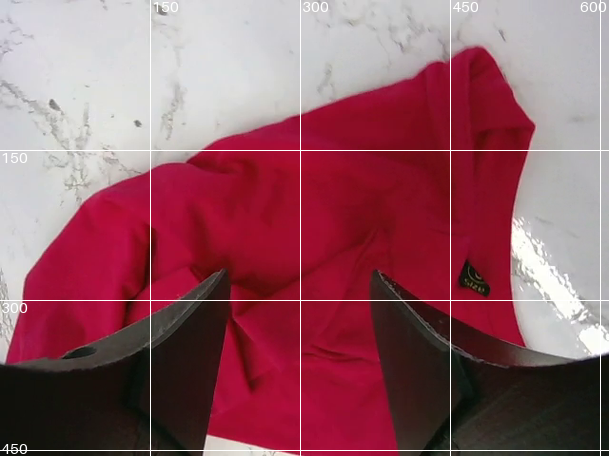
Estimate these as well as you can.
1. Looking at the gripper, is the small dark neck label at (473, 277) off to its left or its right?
right
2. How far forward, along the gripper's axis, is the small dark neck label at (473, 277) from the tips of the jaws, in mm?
21
